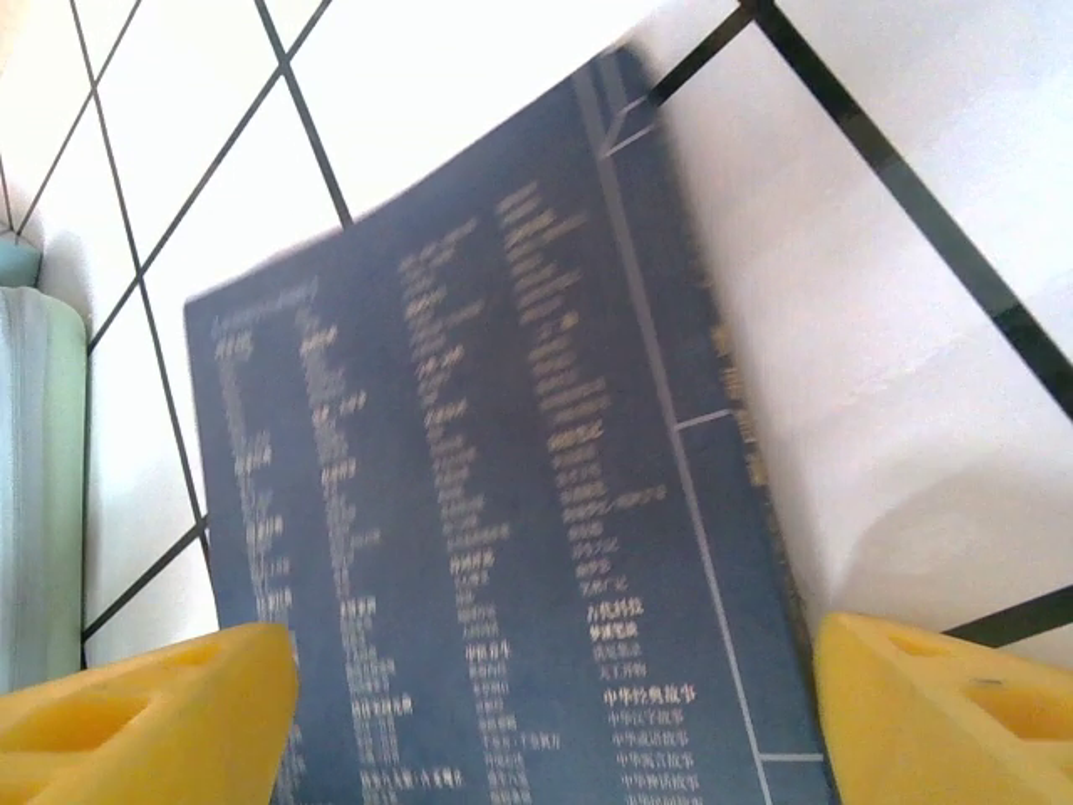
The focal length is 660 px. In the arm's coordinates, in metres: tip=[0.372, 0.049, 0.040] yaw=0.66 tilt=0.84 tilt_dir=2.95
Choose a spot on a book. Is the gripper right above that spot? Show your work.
Book: at (503, 554)
Spot straight below the gripper: (626, 629)
Error right in the image ~ -0.024 m
Error up in the image ~ 0.011 m
Image right, in the arm's axes = (cos(yaw), sin(yaw)) = (cos(0.66), sin(0.66)) = (0.790, 0.613)
Image up, in the arm's axes = (-sin(yaw), cos(yaw)) = (-0.613, 0.790)
Move = error right * image right + error up * image up = -0.024 * (0.790, 0.613) + 0.011 * (-0.613, 0.790) = (-0.026, -0.006) m
Goal = tip + move = (0.372, 0.049) + (-0.026, -0.006) = (0.346, 0.043) m
Distance to move = sqrt((-0.026)**2 + (-0.006)**2) = 0.027 m
Lined up (within 0.02 m)? 0.027 >= 0.02, so no
